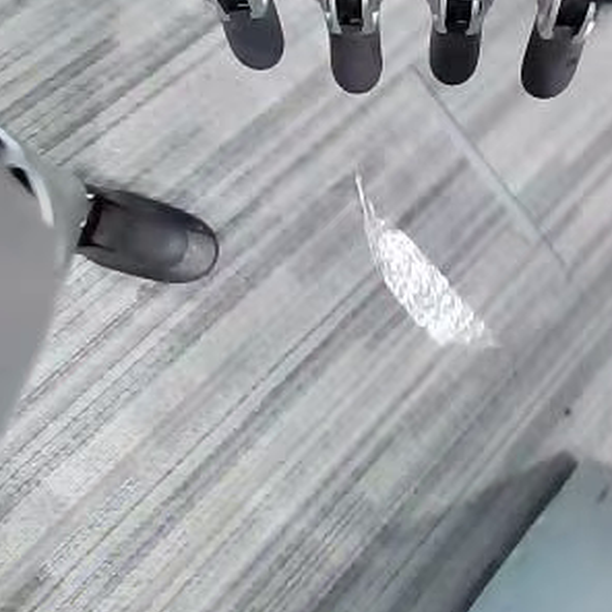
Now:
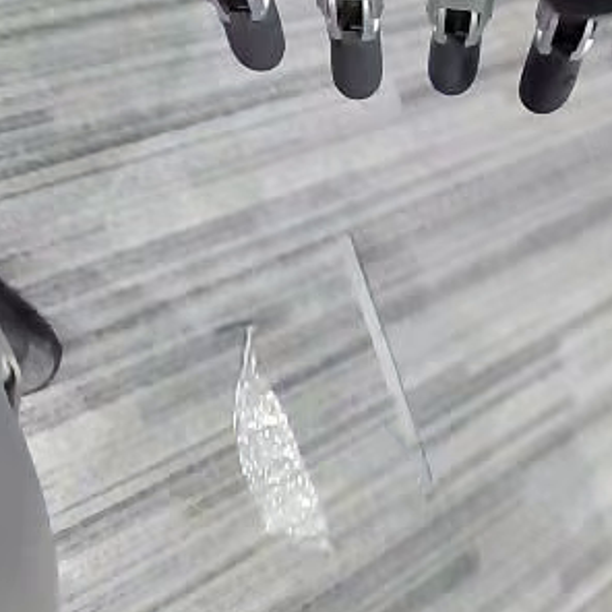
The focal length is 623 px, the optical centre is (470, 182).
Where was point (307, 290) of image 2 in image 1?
[393, 131]
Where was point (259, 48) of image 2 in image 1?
on the gripper
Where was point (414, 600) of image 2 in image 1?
[588, 367]
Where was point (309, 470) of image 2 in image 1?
[453, 286]
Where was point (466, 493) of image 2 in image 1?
[601, 267]
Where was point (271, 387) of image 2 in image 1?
[395, 225]
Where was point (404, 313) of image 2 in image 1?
[488, 126]
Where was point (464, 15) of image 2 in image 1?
on the gripper
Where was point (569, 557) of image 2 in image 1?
out of view
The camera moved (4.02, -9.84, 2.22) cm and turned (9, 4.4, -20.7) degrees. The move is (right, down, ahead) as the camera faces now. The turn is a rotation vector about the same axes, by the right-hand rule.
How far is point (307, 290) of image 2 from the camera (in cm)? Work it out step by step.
Same point in image 1: (393, 131)
Lens distortion: small
With the camera's turn undone = (393, 131) rotated by (-9, -4.4, 20.7) degrees = (351, 194)
Parallax in y = 194 - 290 = -96 px
Pixels from centre = 194 - 182 = 12 px
Depth = (focal length * move down - pixels from centre * move ahead) / parallax = (623 * (-9.84) - 12 * 2.22) / (-96) = (-6130.32 - 26.64) / (-96) = -6156.96 / (-96) = 64.1 cm
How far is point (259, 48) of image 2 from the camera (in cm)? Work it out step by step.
Same point in image 1: it moves with the camera, so can't triangulate
Depth ≈ 16.5 cm
